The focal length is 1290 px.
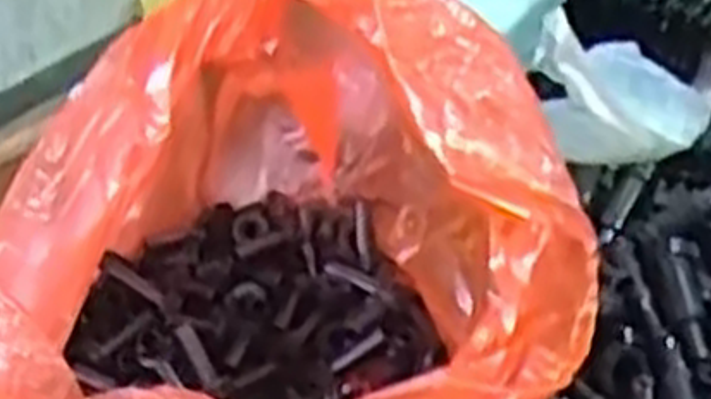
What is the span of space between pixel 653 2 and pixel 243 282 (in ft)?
1.734

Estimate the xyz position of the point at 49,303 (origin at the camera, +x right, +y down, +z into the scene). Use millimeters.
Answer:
(-134, 45, 556)

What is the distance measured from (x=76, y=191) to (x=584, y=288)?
0.724 feet

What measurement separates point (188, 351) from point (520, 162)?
17.4 centimetres

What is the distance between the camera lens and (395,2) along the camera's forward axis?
1.853 feet

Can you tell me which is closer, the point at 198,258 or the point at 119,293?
the point at 119,293

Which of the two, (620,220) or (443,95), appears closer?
(443,95)

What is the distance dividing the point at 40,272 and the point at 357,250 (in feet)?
0.625

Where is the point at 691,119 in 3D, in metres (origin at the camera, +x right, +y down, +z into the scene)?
(0.213, -0.050, 0.839)

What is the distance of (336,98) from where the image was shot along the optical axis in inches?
27.47

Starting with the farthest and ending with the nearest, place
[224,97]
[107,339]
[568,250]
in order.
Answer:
[224,97], [107,339], [568,250]

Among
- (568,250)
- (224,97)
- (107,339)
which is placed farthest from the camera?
(224,97)

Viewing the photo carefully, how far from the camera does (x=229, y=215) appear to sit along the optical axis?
0.667 m

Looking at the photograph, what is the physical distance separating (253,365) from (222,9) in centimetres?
16.8

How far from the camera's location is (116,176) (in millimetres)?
575

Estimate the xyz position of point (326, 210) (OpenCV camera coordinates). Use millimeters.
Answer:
(-16, 6, 716)

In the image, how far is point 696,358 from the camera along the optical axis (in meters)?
0.621

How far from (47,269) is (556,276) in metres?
0.217

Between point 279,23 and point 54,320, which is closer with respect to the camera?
point 54,320

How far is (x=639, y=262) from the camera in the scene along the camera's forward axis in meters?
0.671

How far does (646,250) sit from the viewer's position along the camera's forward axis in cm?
67.3

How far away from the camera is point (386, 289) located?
0.656 m

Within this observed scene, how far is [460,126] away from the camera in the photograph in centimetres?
54.3
